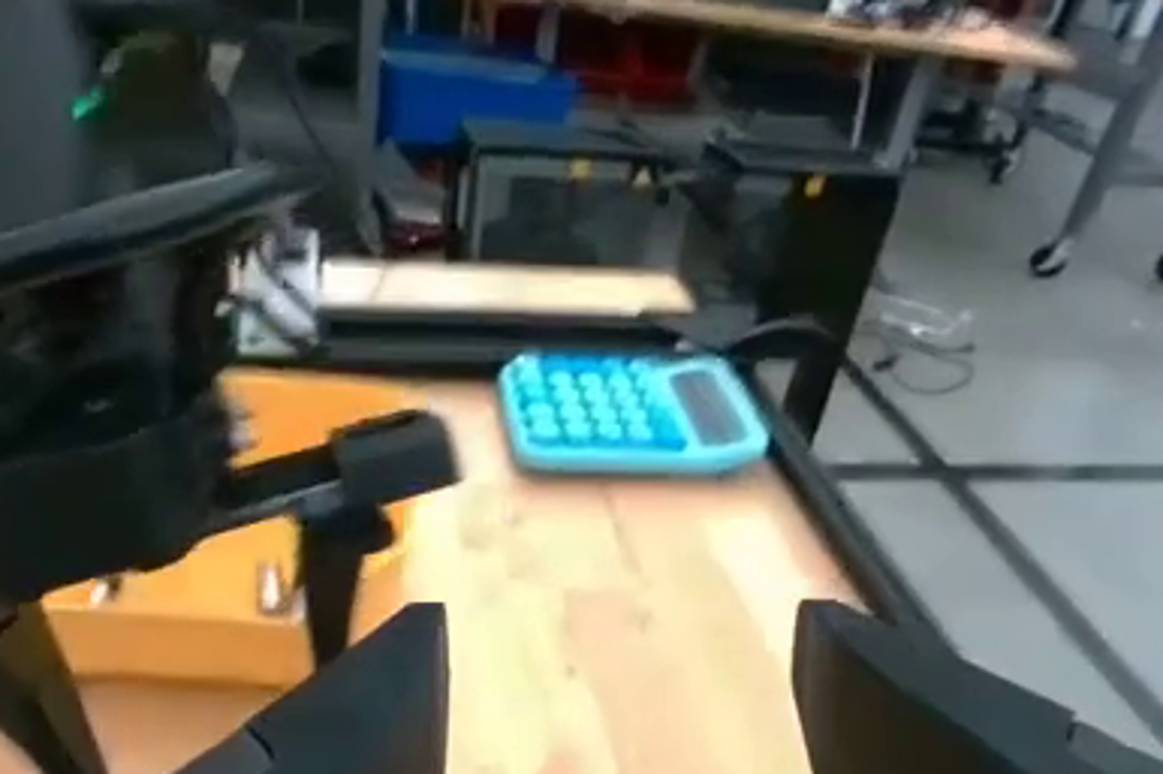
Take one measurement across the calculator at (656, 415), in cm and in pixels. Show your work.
Physical size ≈ 15.9 cm
Endpoints: (504, 412), (757, 417)
Size in pixels = √((757 - 504)² + (417 - 412)²) = 253 px
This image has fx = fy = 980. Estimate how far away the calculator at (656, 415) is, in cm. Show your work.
Depth = focal length × physical size / size in pixels = 980 × 15.9 / 253 = 61.6 cm
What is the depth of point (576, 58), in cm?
340.4
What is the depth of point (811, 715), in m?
0.10
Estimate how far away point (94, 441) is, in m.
0.20
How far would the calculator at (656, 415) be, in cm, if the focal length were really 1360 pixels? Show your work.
Depth = focal length × physical size / size in pixels = 1360 × 15.9 / 253 = 85.5 cm
